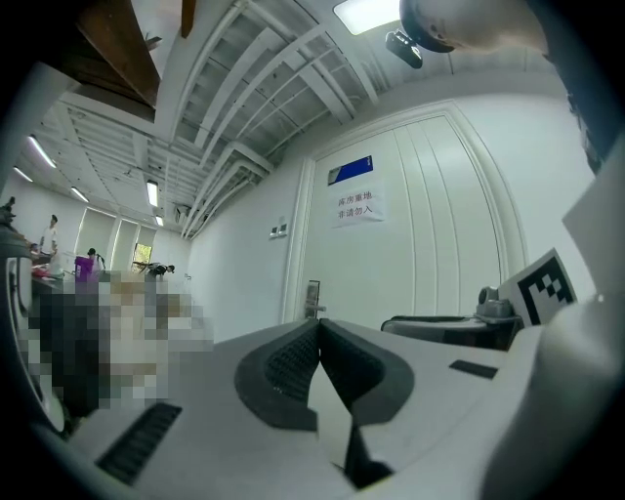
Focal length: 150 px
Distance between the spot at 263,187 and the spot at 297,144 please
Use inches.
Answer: The distance of the spot at 263,187 from the spot at 297,144 is about 22.8 in.
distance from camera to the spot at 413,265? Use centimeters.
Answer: The spot at 413,265 lies at roughly 49.6 cm from the camera.
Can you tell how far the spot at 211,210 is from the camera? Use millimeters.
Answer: The spot at 211,210 lies at roughly 2540 mm from the camera.
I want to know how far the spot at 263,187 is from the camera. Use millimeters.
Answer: From the lens, the spot at 263,187 is about 1479 mm away.
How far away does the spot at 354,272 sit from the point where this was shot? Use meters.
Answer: The distance between the lens and the spot at 354,272 is 0.635 m.
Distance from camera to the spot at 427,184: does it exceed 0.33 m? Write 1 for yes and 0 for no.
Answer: 1
